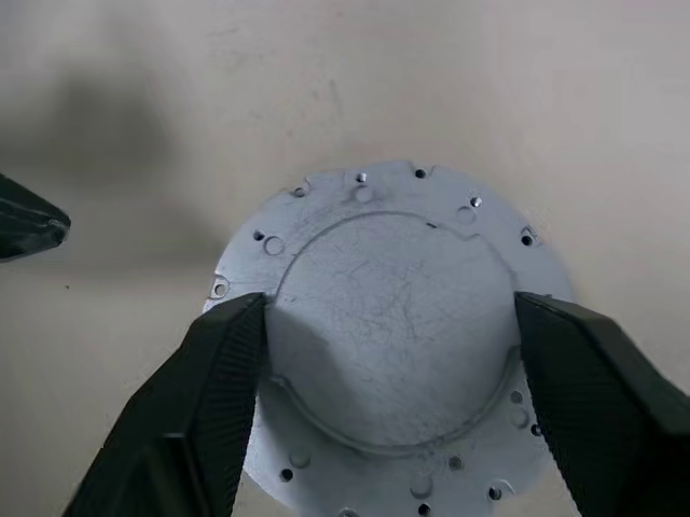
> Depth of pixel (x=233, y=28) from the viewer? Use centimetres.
16.7
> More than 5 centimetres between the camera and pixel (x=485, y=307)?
Yes.
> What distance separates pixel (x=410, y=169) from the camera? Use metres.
0.109
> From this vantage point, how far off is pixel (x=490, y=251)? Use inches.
3.9
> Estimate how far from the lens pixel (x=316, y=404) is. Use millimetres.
90
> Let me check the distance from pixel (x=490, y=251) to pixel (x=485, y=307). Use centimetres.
1.4
